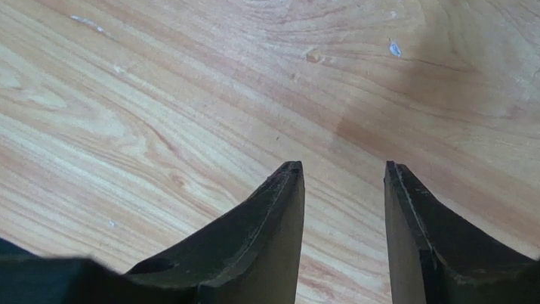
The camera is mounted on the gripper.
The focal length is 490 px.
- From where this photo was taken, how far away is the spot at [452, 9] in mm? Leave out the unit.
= 141
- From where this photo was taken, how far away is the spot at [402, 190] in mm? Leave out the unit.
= 113
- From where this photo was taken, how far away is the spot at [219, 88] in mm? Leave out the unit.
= 178
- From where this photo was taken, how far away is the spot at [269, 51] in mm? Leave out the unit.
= 166
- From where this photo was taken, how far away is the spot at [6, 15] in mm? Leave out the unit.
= 194
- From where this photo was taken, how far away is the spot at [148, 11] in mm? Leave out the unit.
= 175
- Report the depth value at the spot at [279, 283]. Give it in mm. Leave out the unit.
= 96
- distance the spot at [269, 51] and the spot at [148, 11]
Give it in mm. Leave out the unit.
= 45
